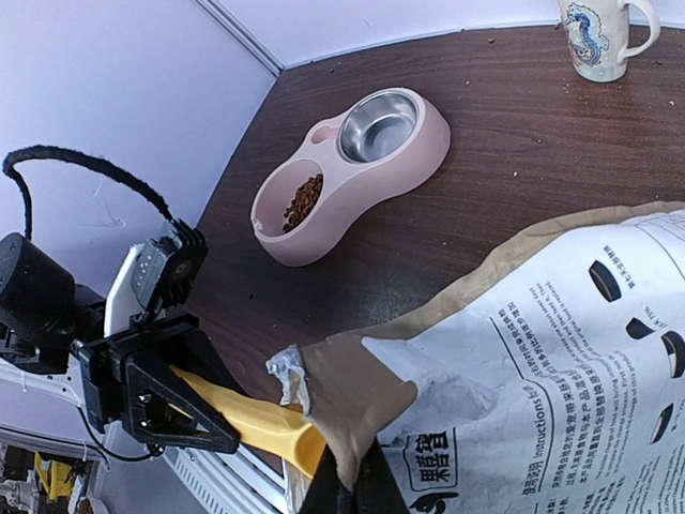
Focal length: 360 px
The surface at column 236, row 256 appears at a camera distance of 581 mm.
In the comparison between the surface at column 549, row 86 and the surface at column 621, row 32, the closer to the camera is the surface at column 621, row 32.
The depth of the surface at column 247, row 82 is 796 mm.
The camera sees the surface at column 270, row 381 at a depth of 438 mm.
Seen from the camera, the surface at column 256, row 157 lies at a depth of 676 mm.
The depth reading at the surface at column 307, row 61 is 749 mm.
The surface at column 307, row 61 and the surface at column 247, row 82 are 161 mm apart.
